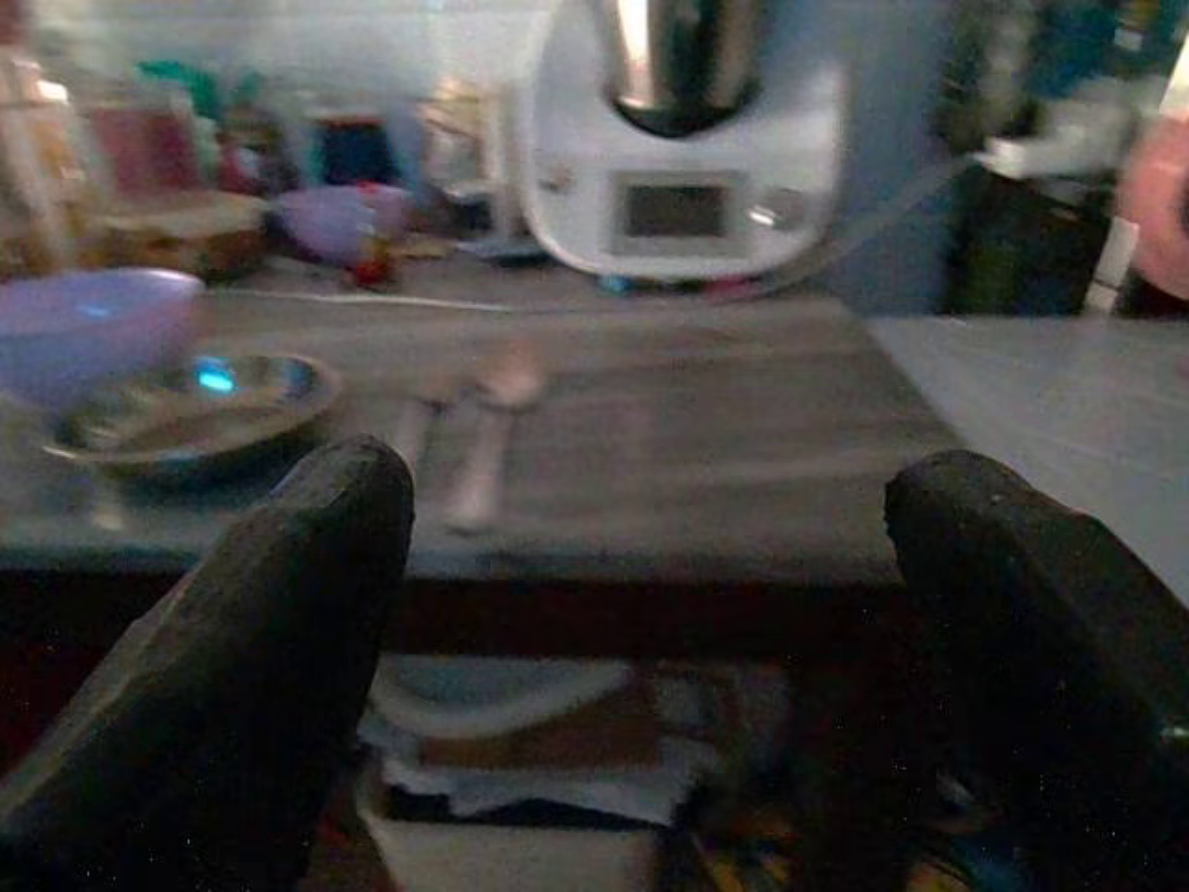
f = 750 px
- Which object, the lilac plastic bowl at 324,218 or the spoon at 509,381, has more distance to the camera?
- The lilac plastic bowl is more distant.
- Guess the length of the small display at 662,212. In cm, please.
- That's around 8.7 centimetres.
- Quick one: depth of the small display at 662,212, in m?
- About 0.660 metres from the camera.
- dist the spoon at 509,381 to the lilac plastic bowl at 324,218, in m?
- Straight line: 0.385 metres.
